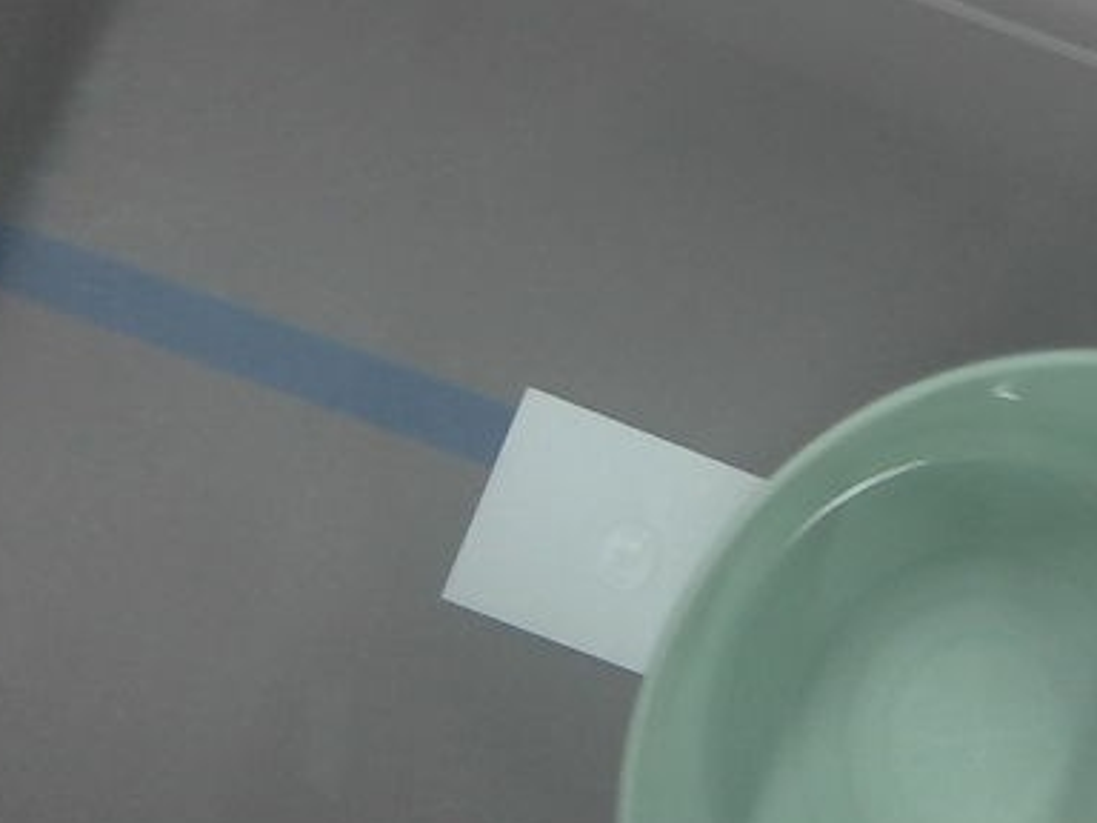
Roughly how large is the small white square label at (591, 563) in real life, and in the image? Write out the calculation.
Physical size ≈ 3.5 cm
Edges: (560, 642), (644, 432)
Size in pixels = √((644 − 560)² + (642 − 432)²) = 226 px
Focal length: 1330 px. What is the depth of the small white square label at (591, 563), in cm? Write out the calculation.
Distance = focal length × physical size ÷ size in pixels = 1330 × 3.5 ÷ 226 = 20.6 cm
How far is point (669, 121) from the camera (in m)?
0.218
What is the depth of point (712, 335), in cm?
21.5
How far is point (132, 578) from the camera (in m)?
0.200
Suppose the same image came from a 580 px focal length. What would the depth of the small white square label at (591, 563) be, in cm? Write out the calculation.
Distance = focal length × physical size ÷ size in pixels = 580 × 3.5 ÷ 226 = 9.0 cm
